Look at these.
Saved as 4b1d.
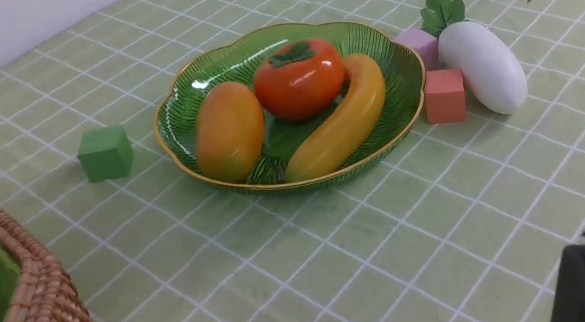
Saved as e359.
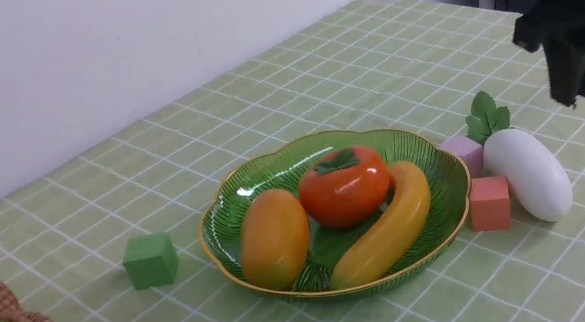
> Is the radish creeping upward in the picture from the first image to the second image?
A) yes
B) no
B
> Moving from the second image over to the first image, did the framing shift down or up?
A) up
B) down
B
